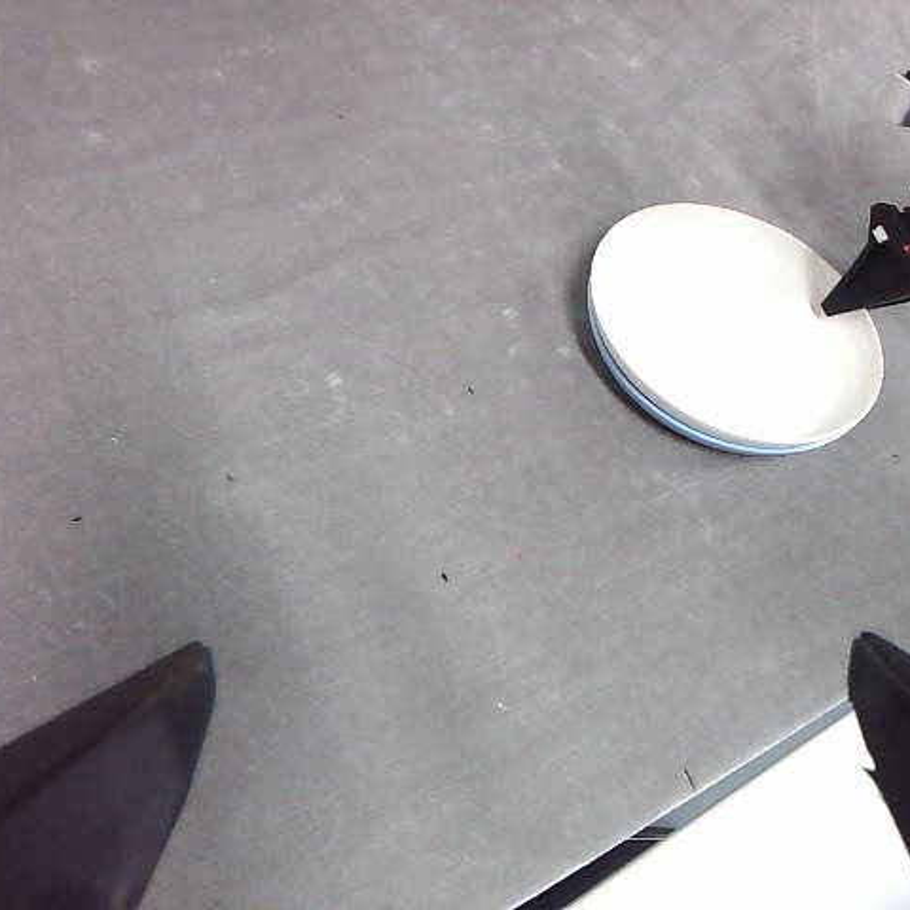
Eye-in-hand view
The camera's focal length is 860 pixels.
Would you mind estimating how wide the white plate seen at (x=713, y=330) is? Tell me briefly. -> The breadth of the white plate seen at (x=713, y=330) is about 7.8 in.
